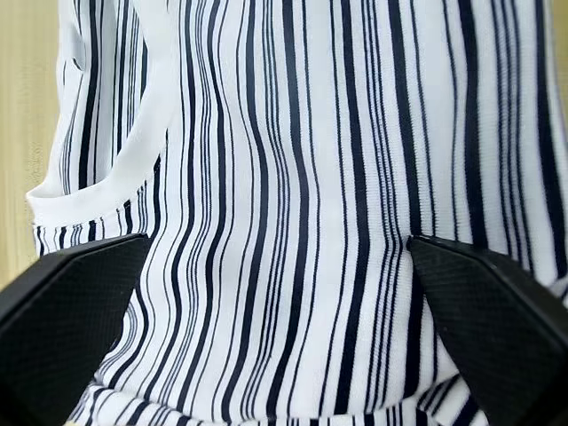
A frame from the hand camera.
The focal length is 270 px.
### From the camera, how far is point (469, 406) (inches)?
The camera sees point (469, 406) at a depth of 3.0 in.

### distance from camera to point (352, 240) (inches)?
Looking through the camera, point (352, 240) is about 4.0 in away.

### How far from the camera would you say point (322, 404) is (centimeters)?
Point (322, 404) sits 9.9 cm from the camera.

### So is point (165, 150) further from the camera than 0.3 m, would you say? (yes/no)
No.

